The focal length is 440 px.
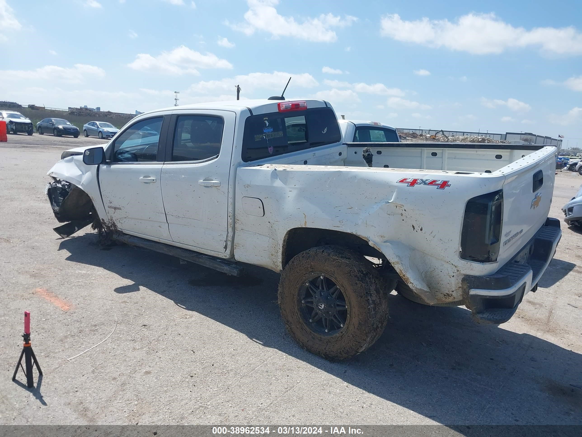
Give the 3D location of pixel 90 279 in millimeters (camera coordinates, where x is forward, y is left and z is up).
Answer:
(5078, 2293, -693)

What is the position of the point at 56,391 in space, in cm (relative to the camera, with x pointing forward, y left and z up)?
(302, 160, -117)

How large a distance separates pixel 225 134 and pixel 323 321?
1.93 meters

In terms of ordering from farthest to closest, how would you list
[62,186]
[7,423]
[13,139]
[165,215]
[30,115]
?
[30,115]
[13,139]
[62,186]
[165,215]
[7,423]

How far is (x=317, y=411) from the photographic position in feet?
9.55

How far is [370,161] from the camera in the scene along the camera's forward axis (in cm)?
519

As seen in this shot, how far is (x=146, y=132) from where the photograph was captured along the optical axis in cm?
502

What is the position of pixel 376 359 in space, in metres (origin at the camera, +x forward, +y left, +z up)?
(3.63, -0.70, -1.15)

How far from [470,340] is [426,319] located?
1.67ft

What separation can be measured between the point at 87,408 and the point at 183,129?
110 inches

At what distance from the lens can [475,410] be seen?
297cm

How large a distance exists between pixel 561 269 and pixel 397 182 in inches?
174

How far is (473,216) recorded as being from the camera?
279cm

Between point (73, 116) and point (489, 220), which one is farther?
point (73, 116)

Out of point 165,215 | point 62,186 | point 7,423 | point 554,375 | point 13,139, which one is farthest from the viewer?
point 13,139

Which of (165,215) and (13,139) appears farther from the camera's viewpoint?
(13,139)

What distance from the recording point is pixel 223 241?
166 inches

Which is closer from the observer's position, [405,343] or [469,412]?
[469,412]

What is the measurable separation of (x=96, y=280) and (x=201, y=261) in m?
1.43

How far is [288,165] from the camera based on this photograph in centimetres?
377

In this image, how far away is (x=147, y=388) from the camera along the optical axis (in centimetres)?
311

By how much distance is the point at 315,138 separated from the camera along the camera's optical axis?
5.01 meters

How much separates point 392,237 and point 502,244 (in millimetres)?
699
